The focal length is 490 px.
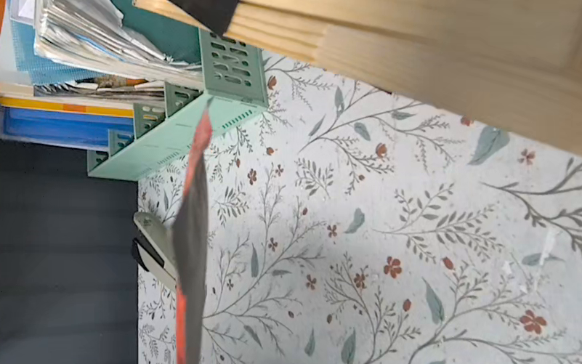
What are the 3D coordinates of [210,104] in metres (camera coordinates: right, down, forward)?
(-0.093, -0.081, 0.535)

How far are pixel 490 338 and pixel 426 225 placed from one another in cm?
8.5

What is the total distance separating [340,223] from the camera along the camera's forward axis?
19.40 inches

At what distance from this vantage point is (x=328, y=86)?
513 mm

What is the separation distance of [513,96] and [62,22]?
14.88 inches

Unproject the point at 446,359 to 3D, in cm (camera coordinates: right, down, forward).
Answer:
(11.0, 12.1, 41.7)

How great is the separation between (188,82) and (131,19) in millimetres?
90

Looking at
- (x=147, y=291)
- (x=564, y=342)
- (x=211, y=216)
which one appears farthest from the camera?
(x=147, y=291)

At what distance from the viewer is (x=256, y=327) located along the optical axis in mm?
564

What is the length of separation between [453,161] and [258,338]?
279mm

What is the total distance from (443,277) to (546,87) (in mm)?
276

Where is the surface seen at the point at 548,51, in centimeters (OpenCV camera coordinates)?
(7.5, -3.8, 16.4)

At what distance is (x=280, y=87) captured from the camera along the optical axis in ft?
1.848

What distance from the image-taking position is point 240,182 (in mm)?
601

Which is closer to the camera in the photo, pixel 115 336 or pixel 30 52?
pixel 30 52

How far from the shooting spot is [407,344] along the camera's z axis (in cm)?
43.8

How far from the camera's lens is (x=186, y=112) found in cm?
54.7

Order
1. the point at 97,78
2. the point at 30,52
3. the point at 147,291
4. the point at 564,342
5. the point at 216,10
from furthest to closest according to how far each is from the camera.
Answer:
the point at 147,291
the point at 97,78
the point at 30,52
the point at 564,342
the point at 216,10

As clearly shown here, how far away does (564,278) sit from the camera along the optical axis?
1.201 ft

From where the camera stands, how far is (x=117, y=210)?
2.613ft

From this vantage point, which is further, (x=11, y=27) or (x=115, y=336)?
(x=115, y=336)

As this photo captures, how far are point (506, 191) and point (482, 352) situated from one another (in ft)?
0.354

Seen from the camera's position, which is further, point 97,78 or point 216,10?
point 97,78
